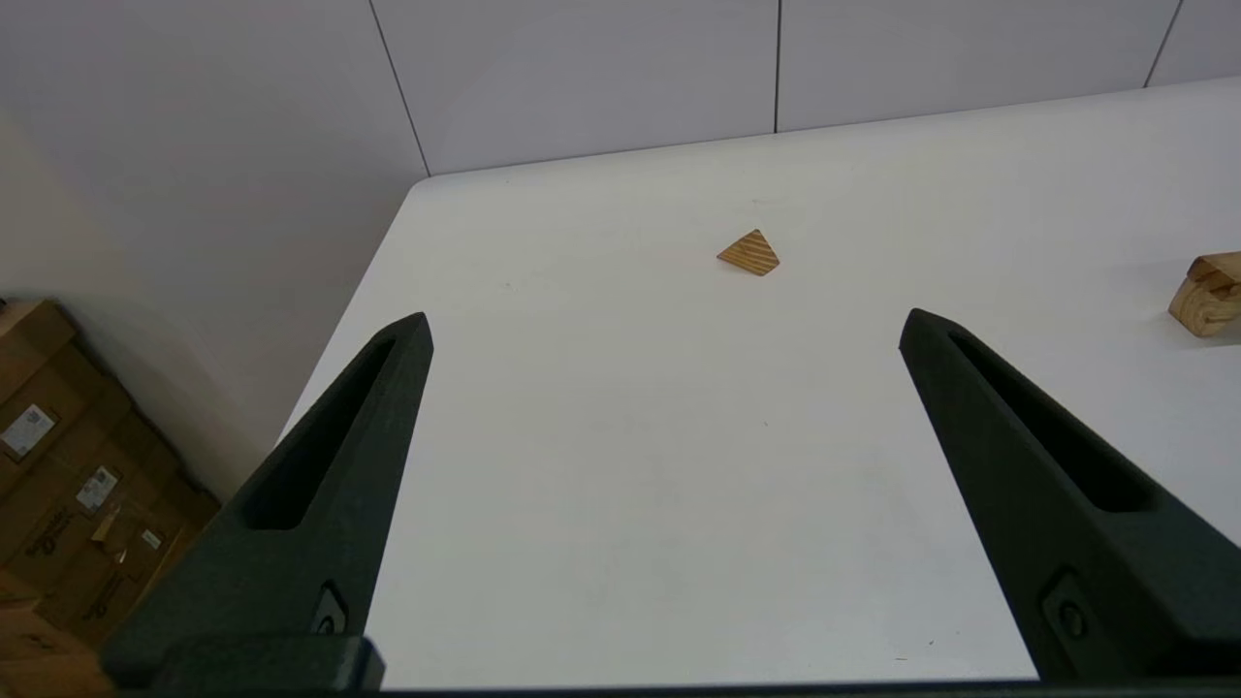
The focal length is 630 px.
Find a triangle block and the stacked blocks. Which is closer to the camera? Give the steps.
Triangle block: pixel (749, 253), depth ~ 52.0 cm
Stacked blocks: pixel (1205, 293), depth ~ 37.9 cm
Depths: 37.9 < 52.0
Answer: stacked blocks
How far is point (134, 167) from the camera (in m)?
0.711
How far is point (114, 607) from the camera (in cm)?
99.2
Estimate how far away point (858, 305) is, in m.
0.455
